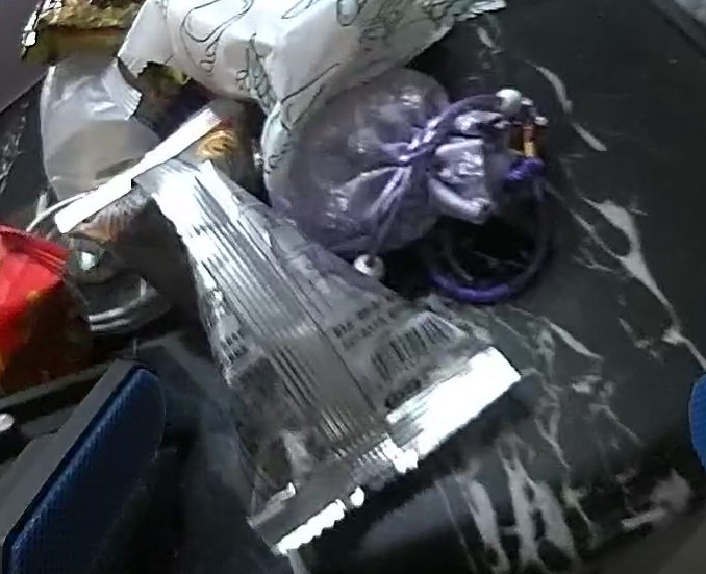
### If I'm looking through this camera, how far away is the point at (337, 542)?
It's about 14 cm away.

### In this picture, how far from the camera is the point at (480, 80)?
21 cm from the camera.

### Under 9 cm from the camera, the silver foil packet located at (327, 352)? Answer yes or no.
no

